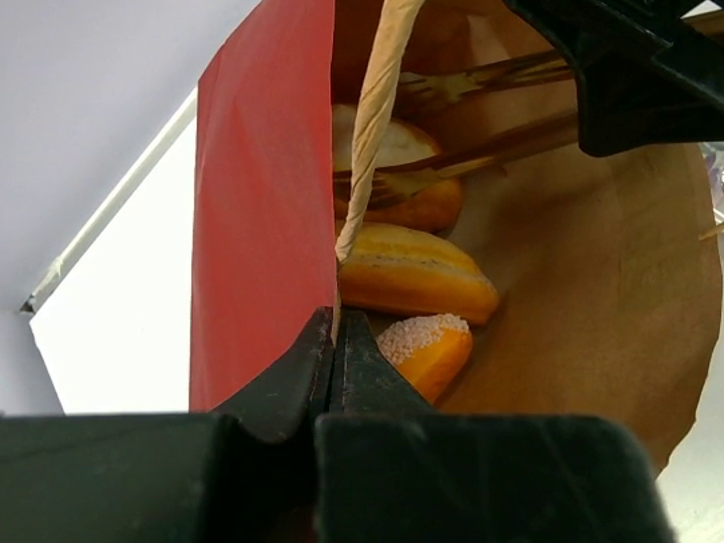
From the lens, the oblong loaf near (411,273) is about 30.6 centimeters away.
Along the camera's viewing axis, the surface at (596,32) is 14.6 centimeters out.
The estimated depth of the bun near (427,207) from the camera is 34.4 centimeters.
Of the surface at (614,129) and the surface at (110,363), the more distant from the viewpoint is the surface at (110,363).
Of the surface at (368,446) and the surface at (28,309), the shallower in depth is the surface at (368,446).
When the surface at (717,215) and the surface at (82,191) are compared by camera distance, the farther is the surface at (82,191).
